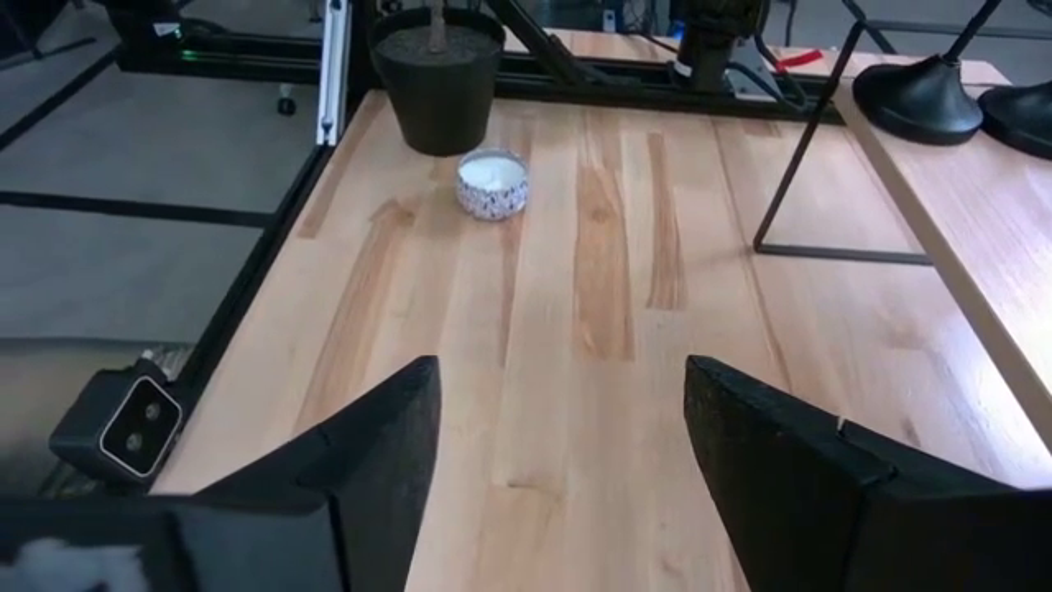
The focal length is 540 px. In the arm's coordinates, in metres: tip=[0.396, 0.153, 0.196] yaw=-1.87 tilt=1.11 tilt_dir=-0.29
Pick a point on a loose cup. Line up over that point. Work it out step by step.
Loose cup: pixel (492, 181)
Where the gripper would land: below the image
Gap right in the image ≈ -0.040 m
Gap up in the image ≈ 0.300 m
Image right, in the arm's axes = (cos(yaw), sin(yaw)) = (cos(-1.87), sin(-1.87)) = (-0.295, -0.956)
Image up, in the arm's axes = (-sin(yaw), cos(yaw)) = (0.956, -0.295)
Move = gap right × image right + gap up × image up = -0.040 × (-0.295, -0.956) + 0.300 × (0.956, -0.295) = (0.299, -0.050) m
Goal = tip + move = (0.396, 0.153) + (0.299, -0.050) = (0.695, 0.103) m
Distance to move = √(0.299² + (-0.050)²) = 0.303 m
Already lined up (within 0.02 m)? 0.303 ≥ 0.02, so no
